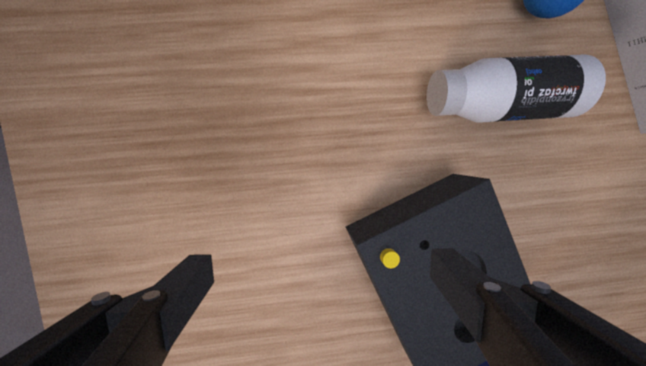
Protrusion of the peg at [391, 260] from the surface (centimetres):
0.6
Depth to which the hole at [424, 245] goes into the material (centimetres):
0.8
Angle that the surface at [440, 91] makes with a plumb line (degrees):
0
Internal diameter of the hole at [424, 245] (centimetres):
0.7
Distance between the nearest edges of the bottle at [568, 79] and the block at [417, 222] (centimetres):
3.8
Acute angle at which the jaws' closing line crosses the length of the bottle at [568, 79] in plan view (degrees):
2
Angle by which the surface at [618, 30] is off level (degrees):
90
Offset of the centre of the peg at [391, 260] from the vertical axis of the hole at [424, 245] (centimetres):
2.5
